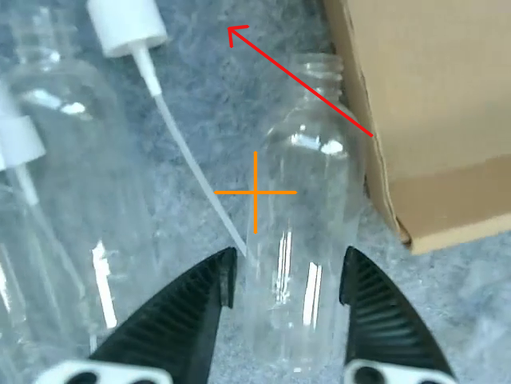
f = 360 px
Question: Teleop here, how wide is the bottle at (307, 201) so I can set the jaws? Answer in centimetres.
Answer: 5.0 cm

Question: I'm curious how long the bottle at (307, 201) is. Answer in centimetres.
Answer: 15.0 cm

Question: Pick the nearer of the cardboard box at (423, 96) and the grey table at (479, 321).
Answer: the cardboard box

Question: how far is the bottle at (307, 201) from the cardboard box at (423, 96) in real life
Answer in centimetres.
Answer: 6.3 cm

